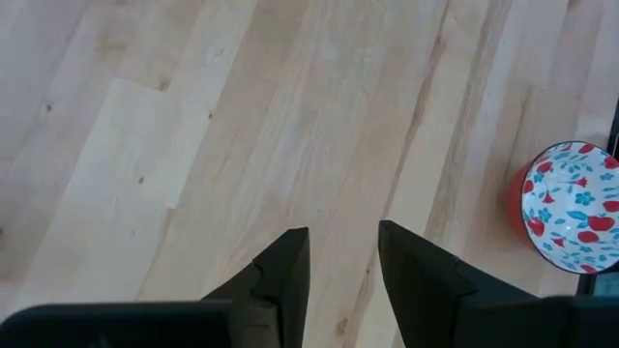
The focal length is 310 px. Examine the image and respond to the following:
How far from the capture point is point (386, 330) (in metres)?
0.299

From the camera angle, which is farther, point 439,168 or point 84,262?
point 439,168

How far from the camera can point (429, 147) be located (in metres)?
0.322

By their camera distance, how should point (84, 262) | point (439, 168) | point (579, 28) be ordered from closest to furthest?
1. point (84, 262)
2. point (439, 168)
3. point (579, 28)

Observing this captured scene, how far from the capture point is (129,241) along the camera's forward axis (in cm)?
27.2

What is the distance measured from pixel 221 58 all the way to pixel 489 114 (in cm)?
28.4

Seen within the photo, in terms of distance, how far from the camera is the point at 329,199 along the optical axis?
0.990 feet

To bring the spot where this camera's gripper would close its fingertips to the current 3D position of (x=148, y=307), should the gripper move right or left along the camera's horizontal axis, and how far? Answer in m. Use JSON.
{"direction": "left", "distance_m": 0.029}

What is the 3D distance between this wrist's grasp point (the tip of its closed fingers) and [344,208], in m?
0.195

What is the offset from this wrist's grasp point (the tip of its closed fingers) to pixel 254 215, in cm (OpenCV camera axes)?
(-6.3, 1.6, 18.1)

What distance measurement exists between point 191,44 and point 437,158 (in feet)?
0.874

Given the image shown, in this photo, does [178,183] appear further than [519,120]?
No

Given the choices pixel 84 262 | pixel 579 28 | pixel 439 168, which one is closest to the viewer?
pixel 84 262

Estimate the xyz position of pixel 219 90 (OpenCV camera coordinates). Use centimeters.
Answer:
(-8.8, -8.2, 29.5)

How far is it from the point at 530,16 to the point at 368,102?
22.4 centimetres

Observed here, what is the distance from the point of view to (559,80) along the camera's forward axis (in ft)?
1.154

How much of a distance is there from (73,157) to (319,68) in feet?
0.781

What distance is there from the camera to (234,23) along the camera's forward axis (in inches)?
11.92

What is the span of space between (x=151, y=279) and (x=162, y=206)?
6.5cm

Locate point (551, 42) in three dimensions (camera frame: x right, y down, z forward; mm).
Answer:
(274, -155, 354)

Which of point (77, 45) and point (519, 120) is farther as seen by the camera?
point (519, 120)

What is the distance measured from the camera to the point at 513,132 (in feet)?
1.107

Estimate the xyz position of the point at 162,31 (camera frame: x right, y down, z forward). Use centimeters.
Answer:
(-14.0, -13.7, 29.2)

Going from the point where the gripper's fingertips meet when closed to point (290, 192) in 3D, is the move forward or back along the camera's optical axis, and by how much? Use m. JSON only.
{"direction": "forward", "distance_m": 0.187}

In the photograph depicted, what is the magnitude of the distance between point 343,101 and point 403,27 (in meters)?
0.107

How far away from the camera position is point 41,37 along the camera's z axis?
0.276m

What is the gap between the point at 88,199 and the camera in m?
0.270
